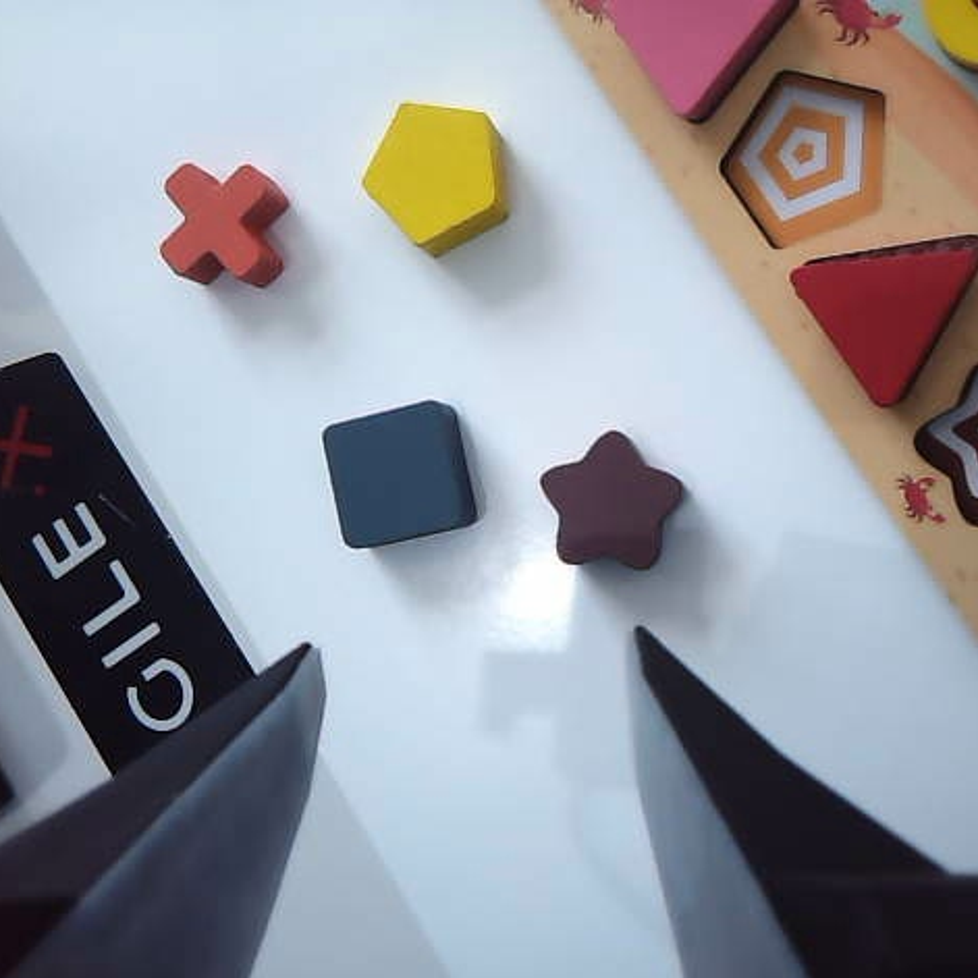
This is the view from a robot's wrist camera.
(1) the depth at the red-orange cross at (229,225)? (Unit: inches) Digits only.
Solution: 10.0
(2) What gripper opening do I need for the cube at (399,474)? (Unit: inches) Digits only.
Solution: 1.4
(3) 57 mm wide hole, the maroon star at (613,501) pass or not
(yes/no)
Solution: yes
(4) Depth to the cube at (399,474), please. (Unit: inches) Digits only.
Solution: 9.5
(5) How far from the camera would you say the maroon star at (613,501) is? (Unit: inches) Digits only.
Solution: 9.0
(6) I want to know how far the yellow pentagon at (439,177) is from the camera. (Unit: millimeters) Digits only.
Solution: 241
